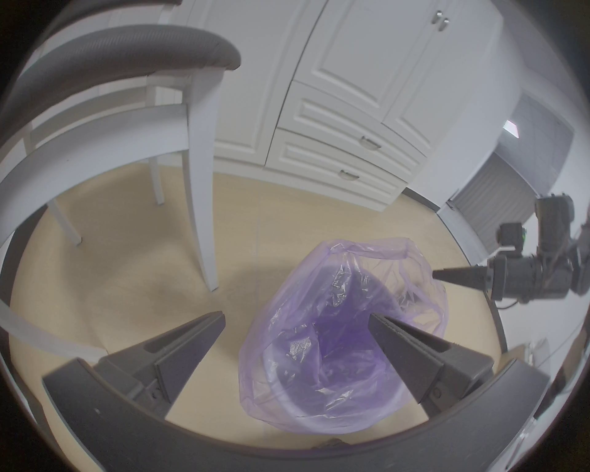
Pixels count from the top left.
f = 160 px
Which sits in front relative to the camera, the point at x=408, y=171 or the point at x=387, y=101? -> The point at x=387, y=101 is in front.
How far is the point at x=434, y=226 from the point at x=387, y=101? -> roughly 154.8 centimetres
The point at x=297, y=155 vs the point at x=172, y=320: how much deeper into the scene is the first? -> Depth difference is 35.8 centimetres.
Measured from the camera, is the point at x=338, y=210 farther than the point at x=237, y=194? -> yes
